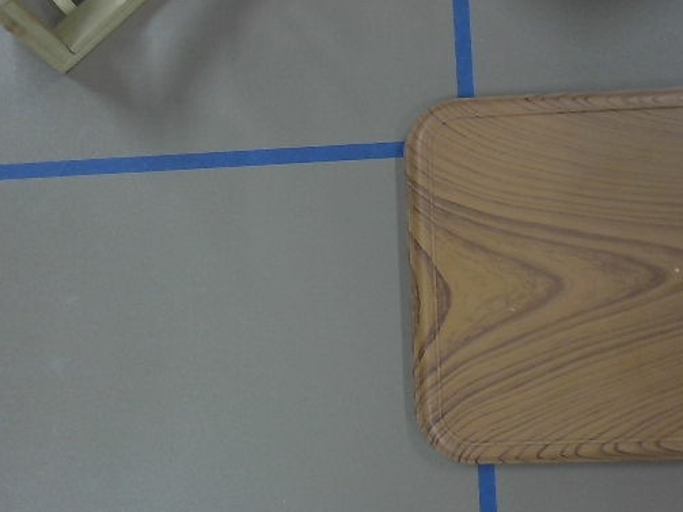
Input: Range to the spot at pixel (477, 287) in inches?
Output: 14.6 in.
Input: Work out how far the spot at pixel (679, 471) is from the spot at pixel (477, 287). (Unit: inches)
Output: 6.2 in.
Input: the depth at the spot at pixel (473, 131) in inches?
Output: 14.9 in.
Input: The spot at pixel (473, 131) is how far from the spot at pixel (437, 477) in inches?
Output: 8.1 in.
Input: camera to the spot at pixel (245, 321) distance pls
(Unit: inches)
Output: 15.3 in.
